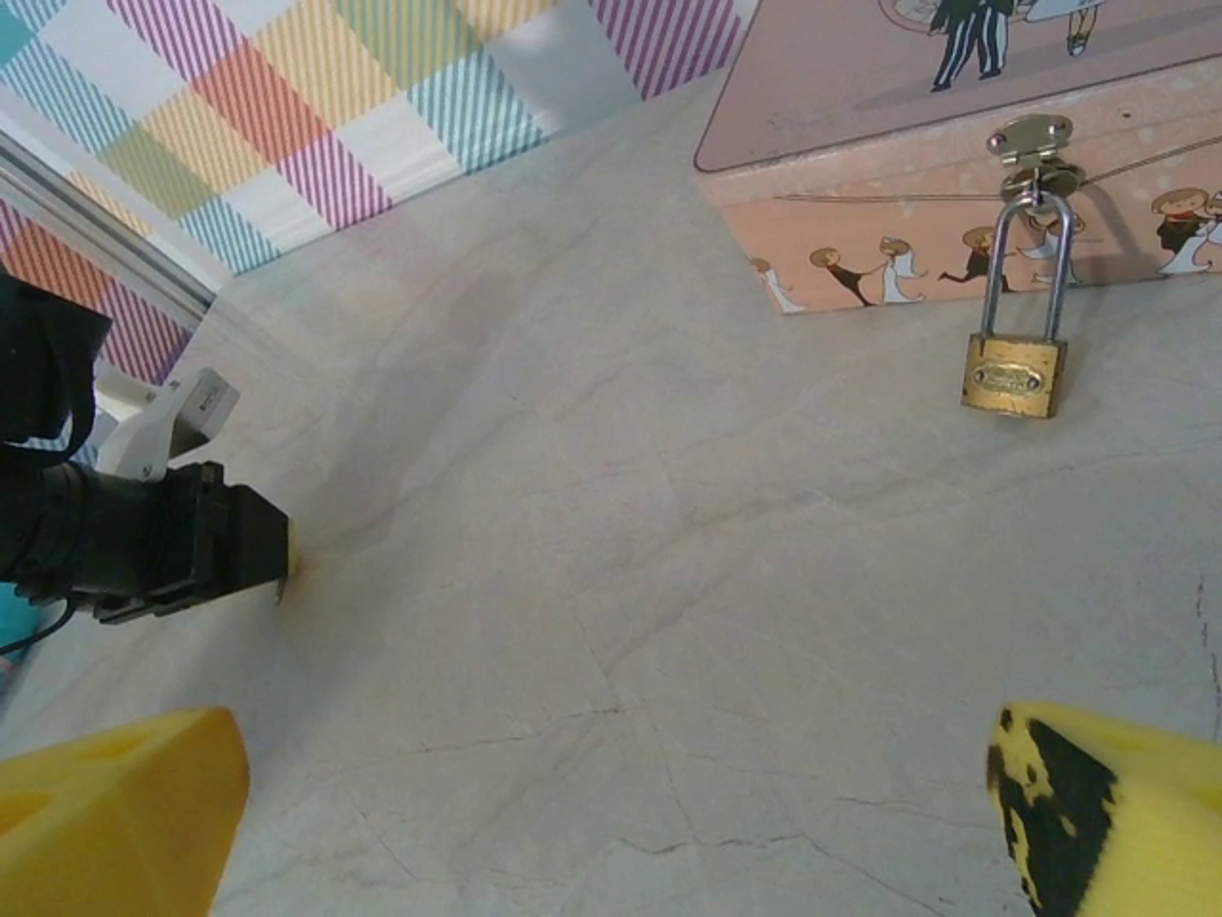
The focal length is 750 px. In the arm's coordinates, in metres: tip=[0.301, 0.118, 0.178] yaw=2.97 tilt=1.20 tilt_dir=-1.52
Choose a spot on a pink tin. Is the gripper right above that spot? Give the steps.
Pink tin: pixel (898, 115)
Going straight down, the gripper lands: below the picture
Error right in the picture ≈ 0.072 m
Error up in the picture ≈ 0.217 m
Picture right, in the arm's axes = (cos(yaw), sin(yaw)) = (cos(2.97), sin(2.97)) = (-0.985, 0.171)
Picture up, in the arm's axes = (-sin(yaw), cos(yaw)) = (-0.171, -0.985)
Move = error right · picture right + error up · picture up = 0.072 · (-0.985, 0.171) + 0.217 · (-0.171, -0.985) = (-0.108, -0.201) m
Target = tip + move = (0.301, 0.118) + (-0.108, -0.201) = (0.193, -0.083) m
Length of the move = √((-0.108)² + (-0.201)²) = 0.228 m
Lined up (within 0.02 m)? 0.228 ≥ 0.02, so no
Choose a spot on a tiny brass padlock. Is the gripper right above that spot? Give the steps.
Tiny brass padlock: pixel (1012, 373)
Going straight down, the gripper lands: below the picture
Error right in the picture ≈ 0.076 m
Error up in the picture ≈ 0.151 m
Picture right, in the arm's axes = (cos(yaw), sin(yaw)) = (cos(2.97), sin(2.97)) = (-0.985, 0.171)
Picture up, in the arm's axes = (-sin(yaw), cos(yaw)) = (-0.171, -0.985)
Move = error right · picture right + error up · picture up = 0.076 · (-0.985, 0.171) + 0.151 · (-0.171, -0.985) = (-0.101, -0.136) m
Target = tip + move = (0.301, 0.118) + (-0.101, -0.136) = (0.200, -0.018) m
Length of the move = √((-0.101)² + (-0.136)²) = 0.169 m
Lined up (within 0.02 m)? 0.169 ≥ 0.02, so no
